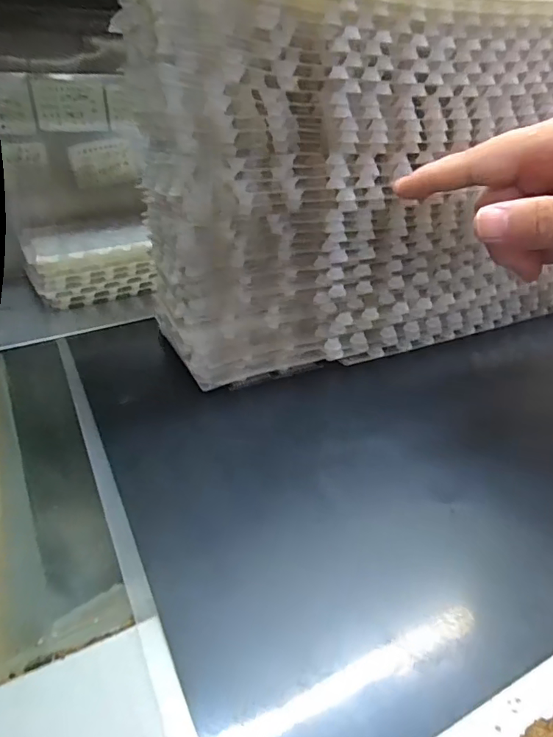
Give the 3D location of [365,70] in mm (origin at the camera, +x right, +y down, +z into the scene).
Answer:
(44, -148, 243)

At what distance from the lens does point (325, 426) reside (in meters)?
0.244

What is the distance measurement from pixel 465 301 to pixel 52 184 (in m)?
0.394

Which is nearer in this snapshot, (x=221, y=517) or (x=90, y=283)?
(x=221, y=517)

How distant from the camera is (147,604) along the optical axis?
0.163m

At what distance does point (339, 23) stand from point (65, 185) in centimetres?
34.0

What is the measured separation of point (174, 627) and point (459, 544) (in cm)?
10.7

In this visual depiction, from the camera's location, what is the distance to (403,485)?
21.3 cm

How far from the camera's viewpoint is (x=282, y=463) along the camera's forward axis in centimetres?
22.3

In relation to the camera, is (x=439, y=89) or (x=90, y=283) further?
(x=90, y=283)

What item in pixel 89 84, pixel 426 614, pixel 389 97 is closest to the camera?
pixel 426 614

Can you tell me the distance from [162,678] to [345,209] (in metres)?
0.227

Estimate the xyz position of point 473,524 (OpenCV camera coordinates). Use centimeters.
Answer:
(7.8, 6.2, 19.3)

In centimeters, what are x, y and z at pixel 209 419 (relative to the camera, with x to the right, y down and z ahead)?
(-3.5, 2.7, 25.6)

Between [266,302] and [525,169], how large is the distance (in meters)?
0.146

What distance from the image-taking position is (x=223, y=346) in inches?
11.12

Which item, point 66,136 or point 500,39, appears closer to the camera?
point 500,39

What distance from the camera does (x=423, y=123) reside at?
26.8 centimetres

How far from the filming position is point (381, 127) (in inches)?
10.09

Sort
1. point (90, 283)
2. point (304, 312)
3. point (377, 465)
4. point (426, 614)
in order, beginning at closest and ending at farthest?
point (426, 614) < point (377, 465) < point (304, 312) < point (90, 283)

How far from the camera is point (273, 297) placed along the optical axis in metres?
0.287

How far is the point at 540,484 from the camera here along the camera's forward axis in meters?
0.212

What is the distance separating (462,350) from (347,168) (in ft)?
0.468
